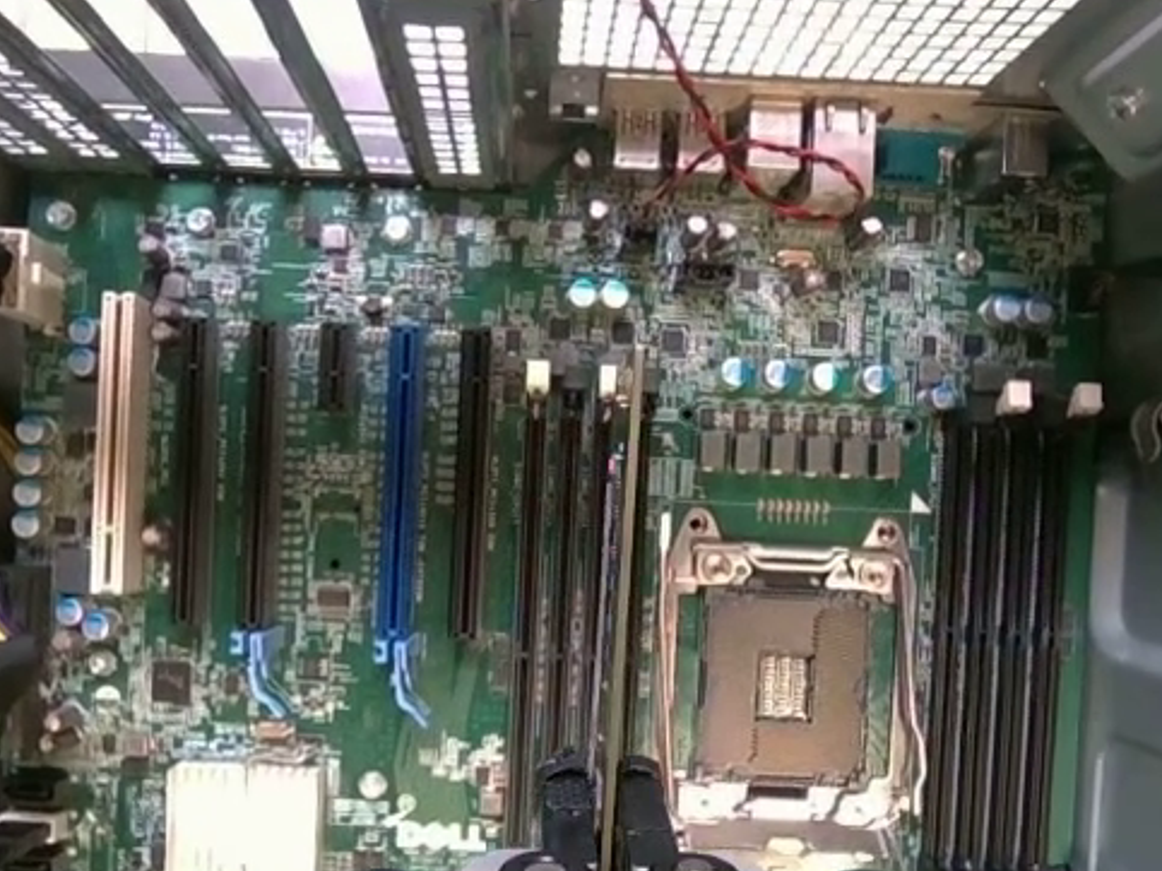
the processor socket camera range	11 in
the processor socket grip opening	3 in
